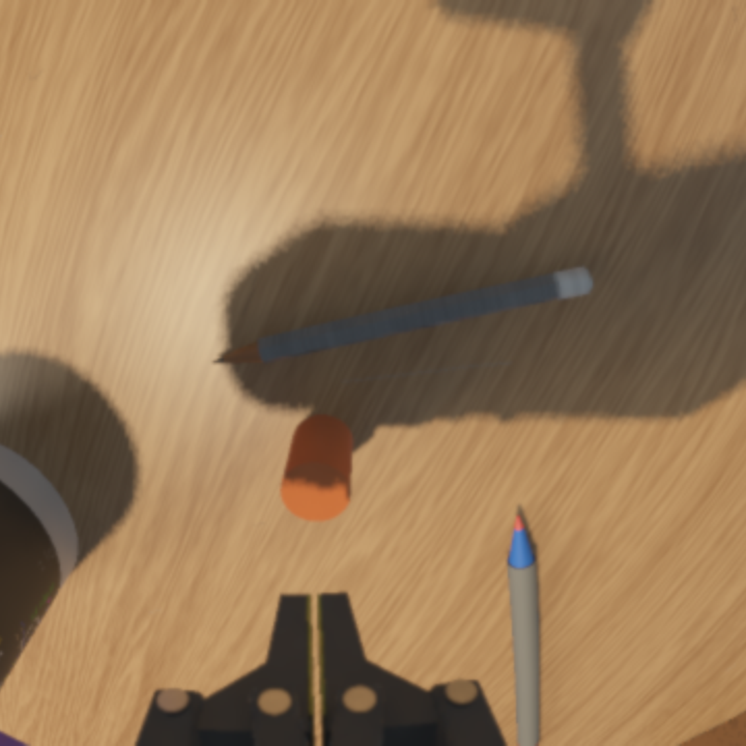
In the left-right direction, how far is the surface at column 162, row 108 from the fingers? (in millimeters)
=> Roughly 37 millimeters to the left for the surface at column 162, row 108.
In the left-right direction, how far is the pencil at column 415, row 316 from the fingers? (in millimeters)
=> Roughly 26 millimeters to the right for the pencil at column 415, row 316.
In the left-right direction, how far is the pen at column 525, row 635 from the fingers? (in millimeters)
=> Roughly 72 millimeters to the right for the pen at column 525, row 635.
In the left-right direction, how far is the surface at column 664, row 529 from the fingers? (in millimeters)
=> Roughly 118 millimeters to the right for the surface at column 664, row 529.
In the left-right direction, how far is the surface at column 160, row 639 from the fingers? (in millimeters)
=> Roughly 56 millimeters to the left for the surface at column 160, row 639.
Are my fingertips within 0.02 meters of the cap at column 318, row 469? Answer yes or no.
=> no
